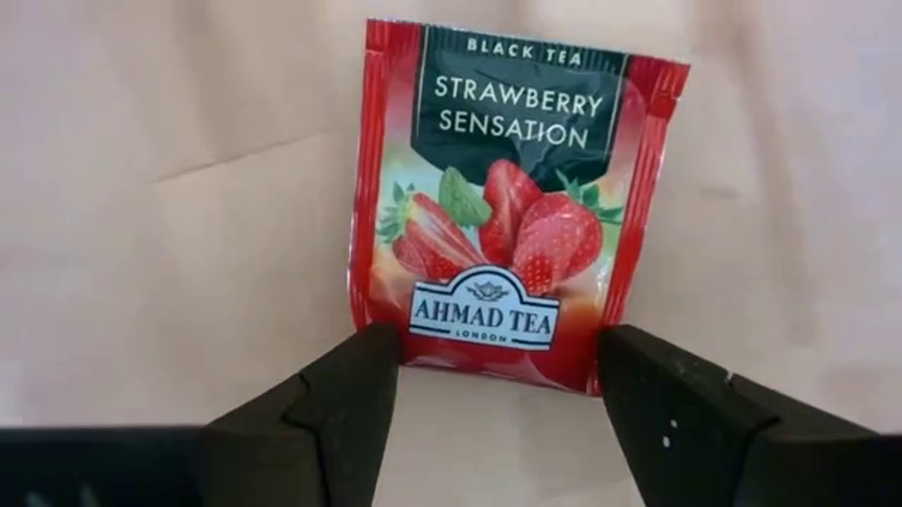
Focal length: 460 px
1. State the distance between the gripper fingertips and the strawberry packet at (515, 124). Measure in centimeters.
4.8
